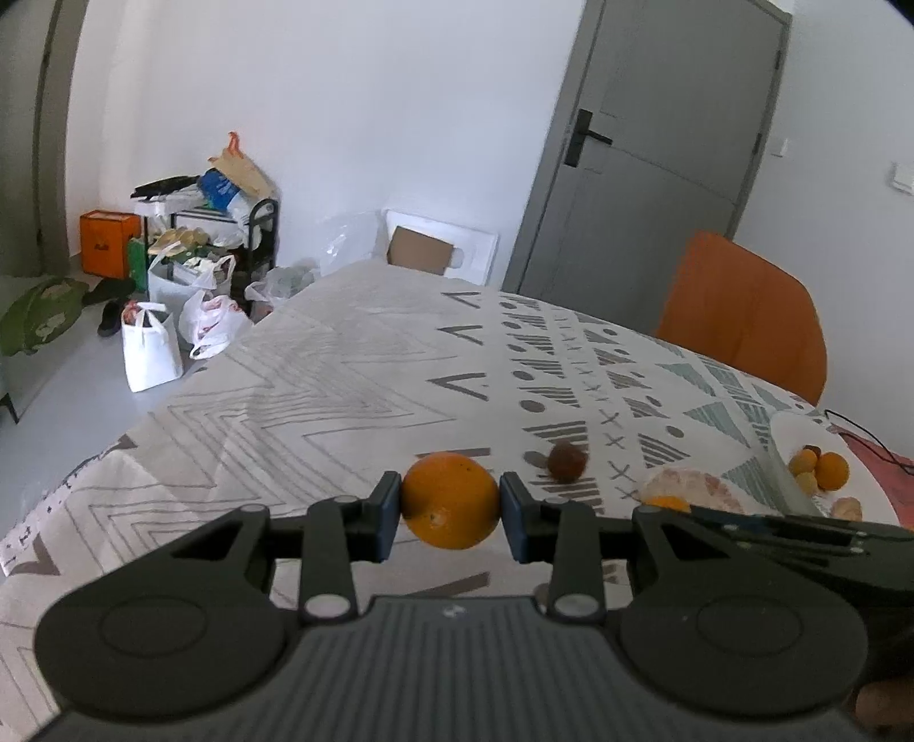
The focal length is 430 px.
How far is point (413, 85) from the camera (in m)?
1.328
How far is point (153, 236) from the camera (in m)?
1.542
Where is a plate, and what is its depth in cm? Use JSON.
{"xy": [794, 431], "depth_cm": 33.4}
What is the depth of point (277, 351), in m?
0.288
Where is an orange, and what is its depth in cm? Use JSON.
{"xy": [449, 498], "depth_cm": 12.8}
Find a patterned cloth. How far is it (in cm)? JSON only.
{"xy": [382, 367], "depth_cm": 30.4}
